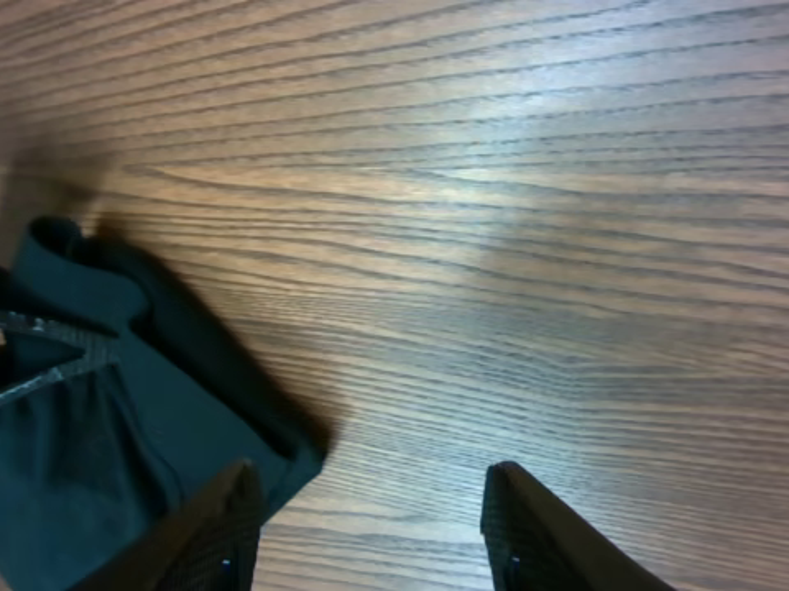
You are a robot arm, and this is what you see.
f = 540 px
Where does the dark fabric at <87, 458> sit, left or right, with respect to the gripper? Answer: Left, that's it.
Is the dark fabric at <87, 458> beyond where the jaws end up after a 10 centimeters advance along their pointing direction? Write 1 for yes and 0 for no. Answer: 1
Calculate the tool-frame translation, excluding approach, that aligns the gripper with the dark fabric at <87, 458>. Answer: It's 16.6 centimeters left and 14.5 centimeters down in the gripper's frame.
